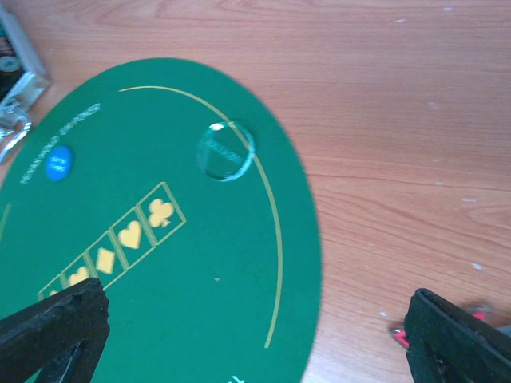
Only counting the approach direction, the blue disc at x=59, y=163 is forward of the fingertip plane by 0.305 m.
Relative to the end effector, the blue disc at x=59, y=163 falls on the left.
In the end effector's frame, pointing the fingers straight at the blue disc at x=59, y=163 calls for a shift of 0.264 m to the left and 0.085 m down.
